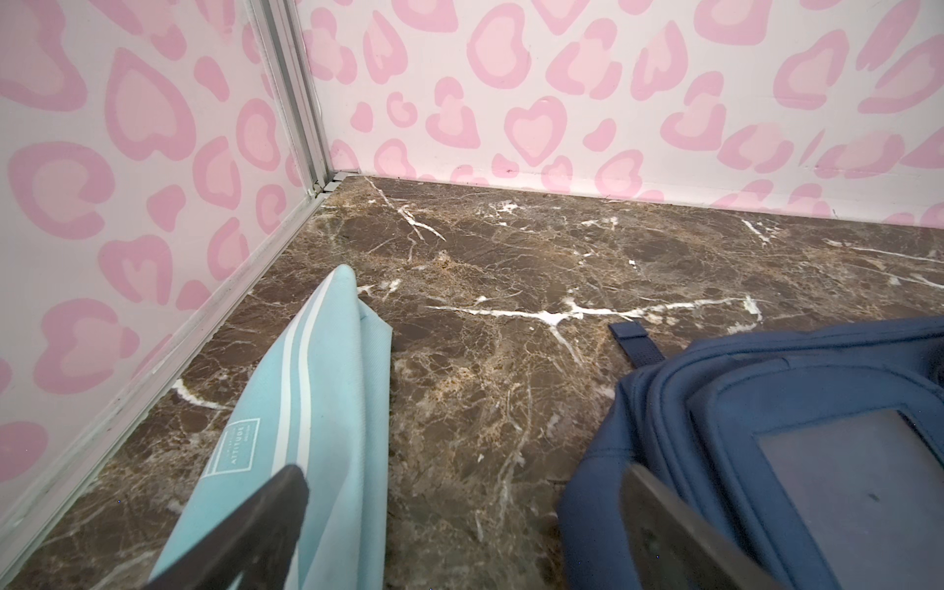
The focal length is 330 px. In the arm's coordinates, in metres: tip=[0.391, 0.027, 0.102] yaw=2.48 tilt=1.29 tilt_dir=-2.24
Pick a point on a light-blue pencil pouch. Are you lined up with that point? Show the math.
Light-blue pencil pouch: at (316, 408)
Where the gripper would land if it went straight down: (453, 564)
Gap right in the picture ≈ -0.063 m
Gap up in the picture ≈ 0.043 m
Picture right, in the arm's axes = (cos(yaw), sin(yaw)) = (cos(2.48), sin(2.48)) = (-0.789, 0.614)
Picture up, in the arm's axes = (-sin(yaw), cos(yaw)) = (-0.614, -0.789)
Move = gap right * picture right + gap up * picture up = -0.063 * (-0.789, 0.614) + 0.043 * (-0.614, -0.789) = (0.023, -0.073) m
Target = tip + move = (0.391, 0.027) + (0.023, -0.073) = (0.414, -0.046) m
Length of the move = sqrt(0.023^2 + (-0.073)^2) = 0.077 m
Lined up (within 0.02 m)? 0.077 >= 0.02, so no
